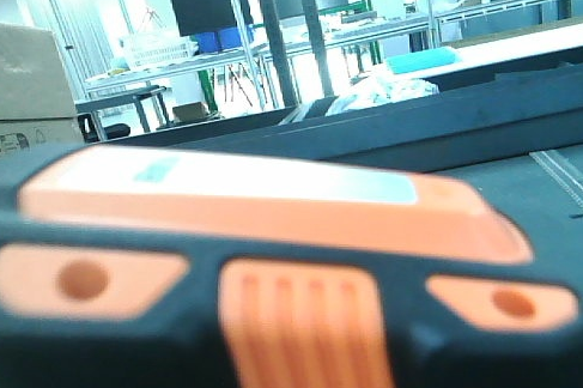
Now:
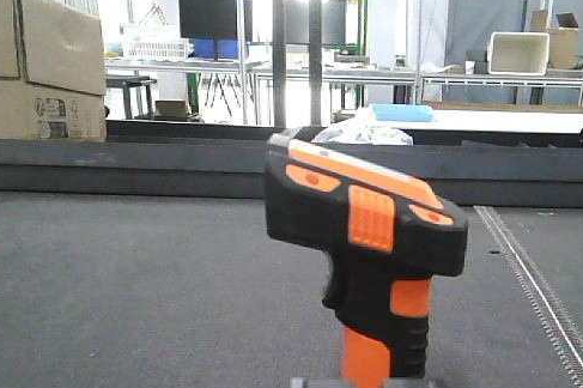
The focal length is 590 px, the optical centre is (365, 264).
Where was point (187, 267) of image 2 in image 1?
hidden
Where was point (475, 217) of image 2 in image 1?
[537, 168]
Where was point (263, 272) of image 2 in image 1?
hidden
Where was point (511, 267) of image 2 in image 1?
out of view
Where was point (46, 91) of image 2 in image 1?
out of view
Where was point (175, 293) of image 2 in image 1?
hidden
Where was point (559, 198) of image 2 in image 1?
out of view
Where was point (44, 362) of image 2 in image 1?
out of view
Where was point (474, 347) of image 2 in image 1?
out of view
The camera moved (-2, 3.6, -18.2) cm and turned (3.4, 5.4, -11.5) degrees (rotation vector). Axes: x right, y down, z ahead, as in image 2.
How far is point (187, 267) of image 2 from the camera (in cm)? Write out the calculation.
Match in image 1: hidden, so can't triangulate
Depth by eye ≈ 64.0 cm
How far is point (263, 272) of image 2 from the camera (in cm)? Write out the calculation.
Match in image 1: hidden, so can't triangulate
Depth by eye ≈ 63.4 cm
